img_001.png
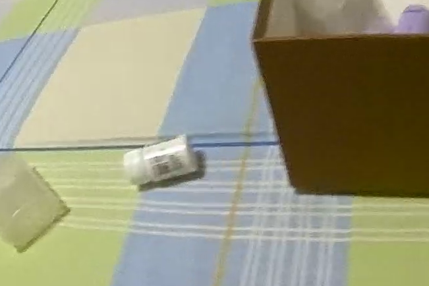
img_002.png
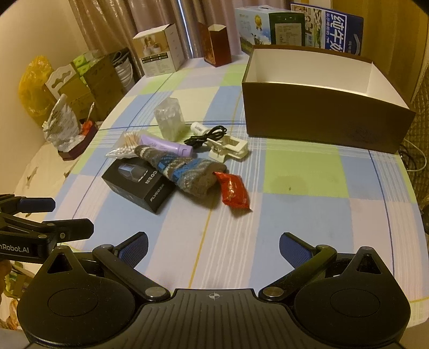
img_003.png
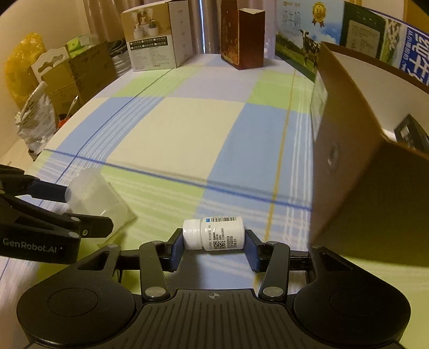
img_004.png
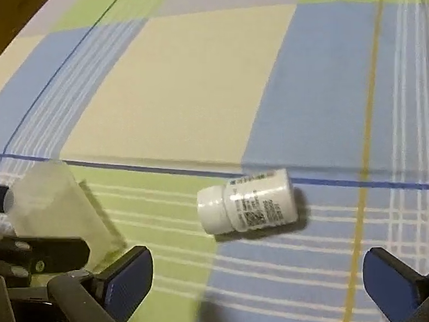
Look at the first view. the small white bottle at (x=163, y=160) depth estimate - 13 inches.
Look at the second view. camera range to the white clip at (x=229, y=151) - 14 inches.
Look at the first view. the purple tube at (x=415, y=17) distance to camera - 12 inches.
